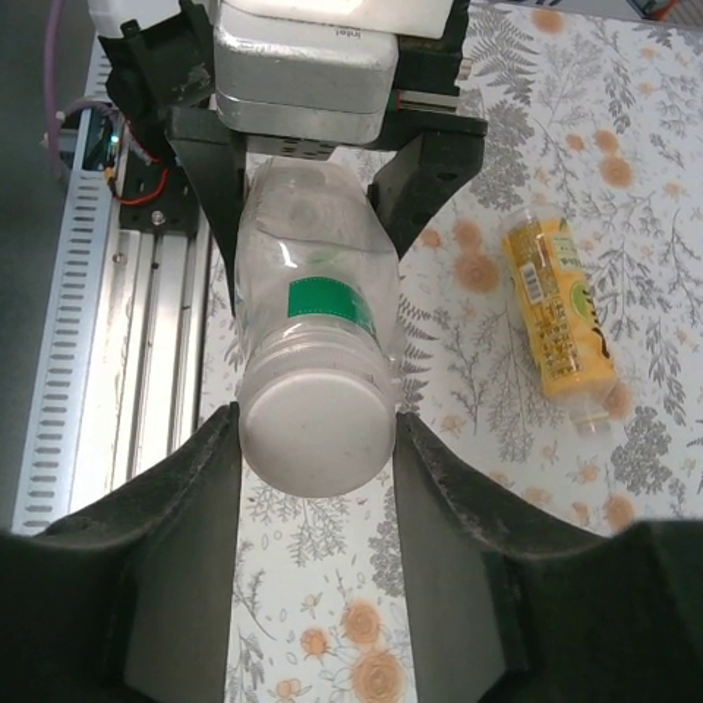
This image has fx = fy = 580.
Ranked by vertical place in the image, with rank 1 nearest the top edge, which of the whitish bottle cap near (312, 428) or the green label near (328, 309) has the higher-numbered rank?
the whitish bottle cap

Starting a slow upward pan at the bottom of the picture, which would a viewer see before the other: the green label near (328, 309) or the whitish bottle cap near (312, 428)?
the whitish bottle cap

